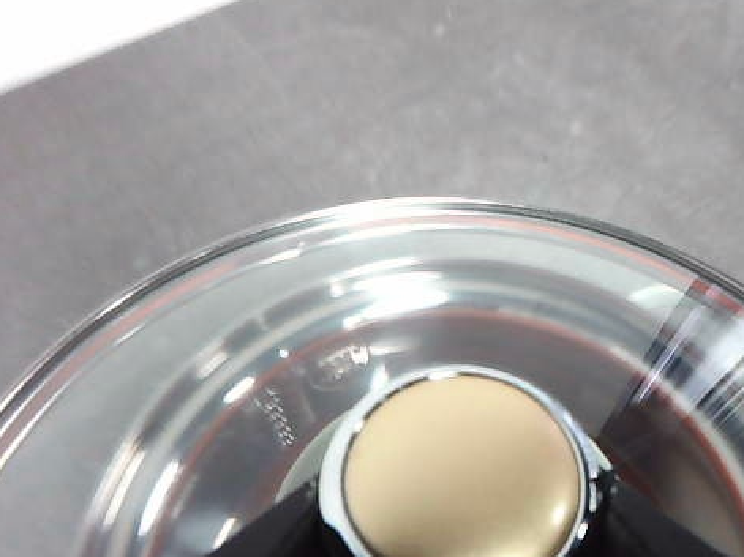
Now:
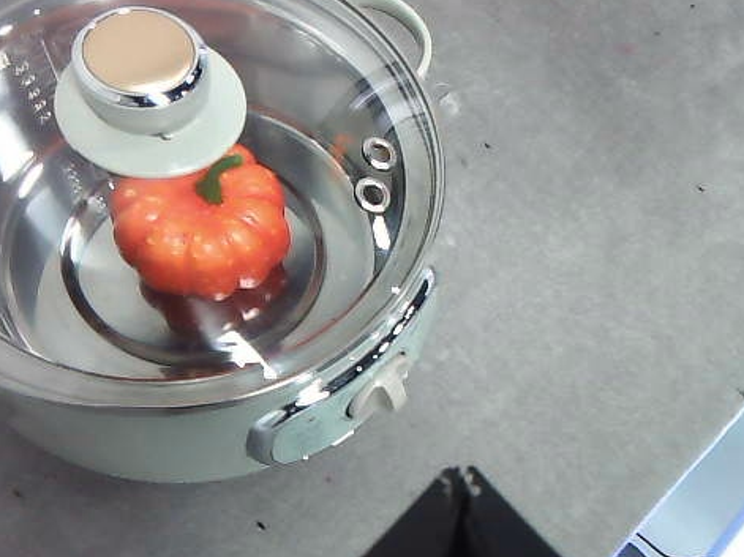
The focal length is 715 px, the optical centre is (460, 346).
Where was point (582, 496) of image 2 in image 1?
out of view
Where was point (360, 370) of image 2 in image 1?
out of view
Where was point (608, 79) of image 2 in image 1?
out of view
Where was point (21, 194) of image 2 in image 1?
hidden
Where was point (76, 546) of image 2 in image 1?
out of view
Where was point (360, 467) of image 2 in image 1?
out of view
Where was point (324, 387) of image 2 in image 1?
out of view
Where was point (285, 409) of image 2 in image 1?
out of view
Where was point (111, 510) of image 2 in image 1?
out of view
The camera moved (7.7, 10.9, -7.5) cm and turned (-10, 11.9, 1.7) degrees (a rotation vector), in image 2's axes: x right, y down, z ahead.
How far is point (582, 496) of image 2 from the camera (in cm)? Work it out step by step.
Same point in image 1: out of view, so can't triangulate
Depth ≈ 43.5 cm
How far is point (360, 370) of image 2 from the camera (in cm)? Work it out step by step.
Same point in image 1: out of view, so can't triangulate
Depth ≈ 31.8 cm
